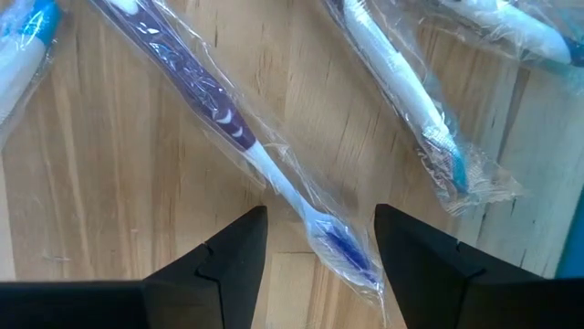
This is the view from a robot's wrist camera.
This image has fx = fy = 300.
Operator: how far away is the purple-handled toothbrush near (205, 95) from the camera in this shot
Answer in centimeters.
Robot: about 9.5 centimetres
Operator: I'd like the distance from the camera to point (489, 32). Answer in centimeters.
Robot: about 10.5 centimetres
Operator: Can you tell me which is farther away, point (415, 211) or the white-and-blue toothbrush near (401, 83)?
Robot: point (415, 211)
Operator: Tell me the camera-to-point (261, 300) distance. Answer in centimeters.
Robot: about 11.5 centimetres
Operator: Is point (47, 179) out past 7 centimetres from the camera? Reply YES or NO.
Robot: YES
